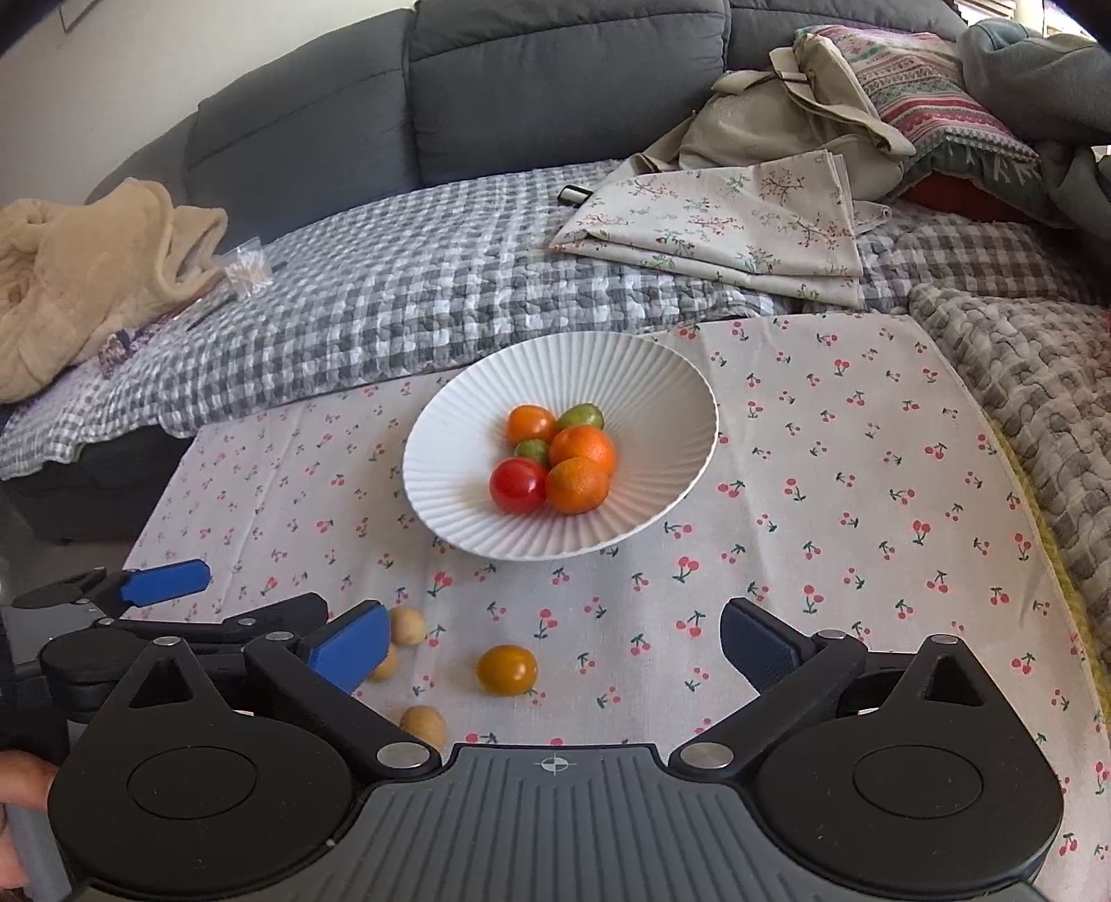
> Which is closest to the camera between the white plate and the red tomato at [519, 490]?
In the comparison between the white plate and the red tomato at [519, 490], the closer to the camera is the red tomato.
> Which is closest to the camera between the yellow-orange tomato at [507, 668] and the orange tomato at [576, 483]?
In the comparison between the yellow-orange tomato at [507, 668] and the orange tomato at [576, 483], the closer to the camera is the yellow-orange tomato.
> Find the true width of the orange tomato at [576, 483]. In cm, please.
The real width of the orange tomato at [576, 483] is roughly 3.6 cm.
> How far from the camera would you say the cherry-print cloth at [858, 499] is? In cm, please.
The cherry-print cloth at [858, 499] sits 29.8 cm from the camera.
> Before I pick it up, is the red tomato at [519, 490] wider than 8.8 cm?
nope
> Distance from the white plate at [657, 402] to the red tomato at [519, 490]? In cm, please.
Going straight from the red tomato at [519, 490] to the white plate at [657, 402] covers 12.3 cm.
